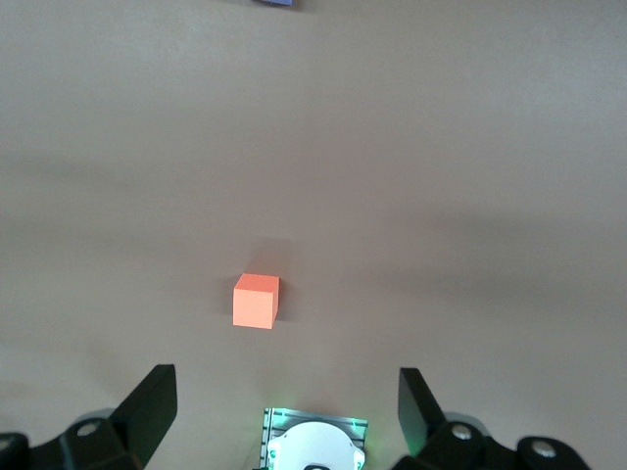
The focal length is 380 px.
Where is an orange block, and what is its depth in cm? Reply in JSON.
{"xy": [256, 293], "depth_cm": 56.4}
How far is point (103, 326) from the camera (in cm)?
66.4
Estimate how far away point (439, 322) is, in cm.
62.6
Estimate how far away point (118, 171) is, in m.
0.575
